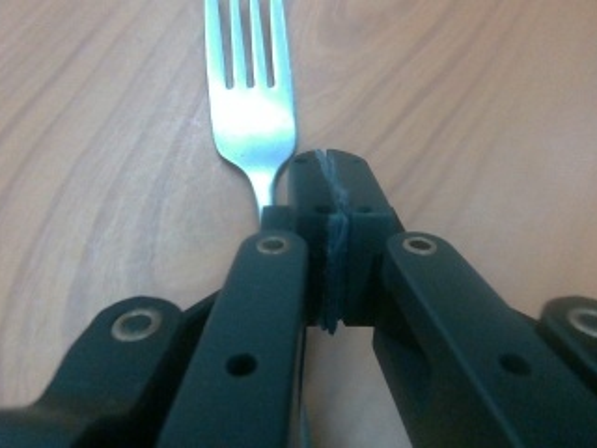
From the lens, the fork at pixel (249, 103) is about 11.2 cm away.
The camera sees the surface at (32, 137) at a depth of 10.5 cm.
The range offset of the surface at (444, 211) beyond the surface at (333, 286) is 3.1 cm.
